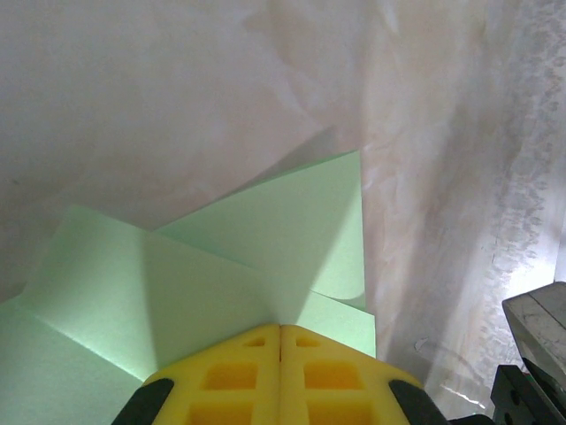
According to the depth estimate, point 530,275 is 0.360 meters from the camera.
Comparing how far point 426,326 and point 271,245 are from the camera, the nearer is point 271,245.
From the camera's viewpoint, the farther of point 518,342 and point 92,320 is point 518,342.
